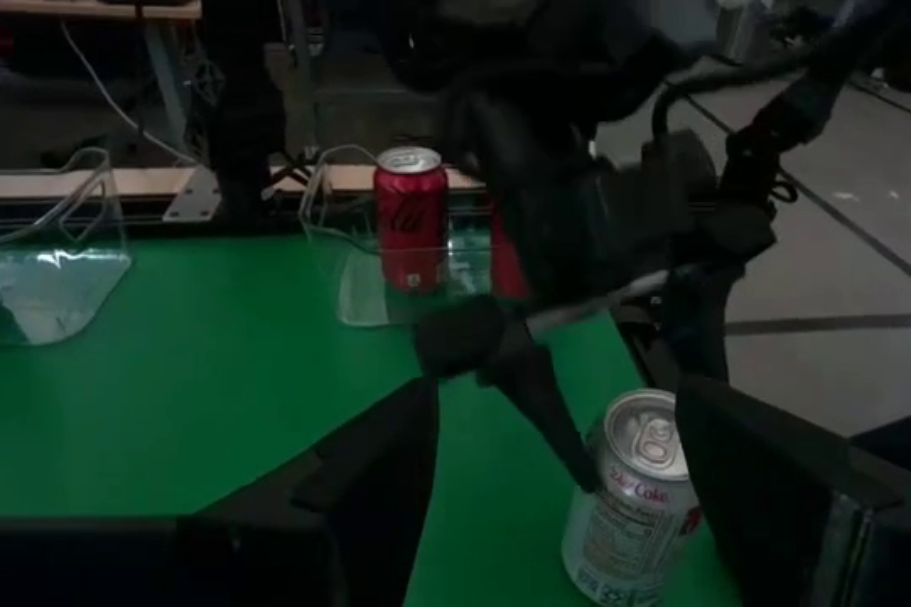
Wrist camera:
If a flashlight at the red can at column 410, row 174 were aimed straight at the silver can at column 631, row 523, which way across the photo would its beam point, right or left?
right

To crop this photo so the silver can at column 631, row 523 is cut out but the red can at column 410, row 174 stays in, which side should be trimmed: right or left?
right

